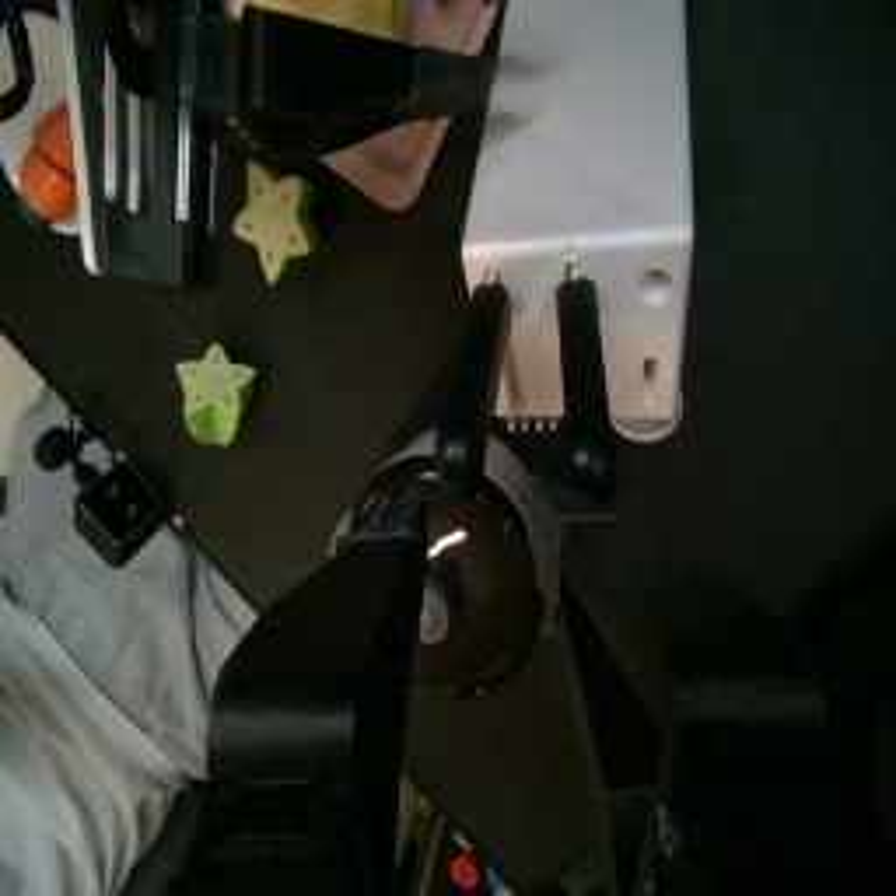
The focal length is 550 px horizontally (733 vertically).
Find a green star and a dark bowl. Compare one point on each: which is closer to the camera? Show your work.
Green star: at (218, 386), depth ≈ 34.7 cm
Dark bowl: at (456, 603), depth ≈ 28.5 cm
Depths: 28.5 < 34.7
Answer: dark bowl
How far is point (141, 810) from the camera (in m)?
0.733
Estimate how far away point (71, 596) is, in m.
0.647
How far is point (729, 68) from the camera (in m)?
0.248
